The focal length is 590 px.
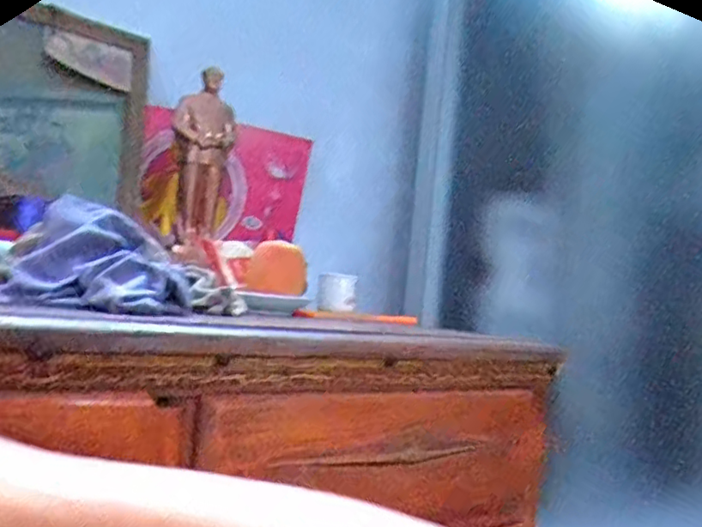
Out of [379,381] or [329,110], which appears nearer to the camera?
[379,381]

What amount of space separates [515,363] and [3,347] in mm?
411

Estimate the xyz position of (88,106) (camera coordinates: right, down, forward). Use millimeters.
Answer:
(-388, -232, 874)

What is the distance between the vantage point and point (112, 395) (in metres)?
0.362

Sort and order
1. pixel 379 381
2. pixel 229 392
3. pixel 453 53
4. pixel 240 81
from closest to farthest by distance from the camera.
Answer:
pixel 229 392 < pixel 379 381 < pixel 453 53 < pixel 240 81

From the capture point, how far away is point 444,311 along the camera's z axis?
1.211 metres

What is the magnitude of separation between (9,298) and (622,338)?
914mm

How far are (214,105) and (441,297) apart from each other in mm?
594

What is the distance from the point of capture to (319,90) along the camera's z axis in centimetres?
132.5

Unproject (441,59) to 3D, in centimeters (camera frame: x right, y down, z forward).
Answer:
(17.4, -39.2, 113.5)

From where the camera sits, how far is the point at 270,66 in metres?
1.387

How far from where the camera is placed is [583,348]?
1083 millimetres

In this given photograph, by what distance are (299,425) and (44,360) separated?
17.8 cm

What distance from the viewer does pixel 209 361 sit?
0.397 meters

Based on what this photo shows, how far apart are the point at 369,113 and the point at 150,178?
494mm

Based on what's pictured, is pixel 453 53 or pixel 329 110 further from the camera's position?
pixel 329 110

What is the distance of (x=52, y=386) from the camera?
345 millimetres

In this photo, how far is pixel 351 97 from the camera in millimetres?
1271

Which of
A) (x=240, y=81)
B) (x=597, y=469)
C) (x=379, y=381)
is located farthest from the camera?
(x=240, y=81)

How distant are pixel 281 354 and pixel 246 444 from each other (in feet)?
0.217

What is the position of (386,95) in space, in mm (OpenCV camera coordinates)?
(72, -341, 1200)

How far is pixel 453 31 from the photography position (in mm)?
1060

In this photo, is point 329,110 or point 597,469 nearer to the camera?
point 597,469
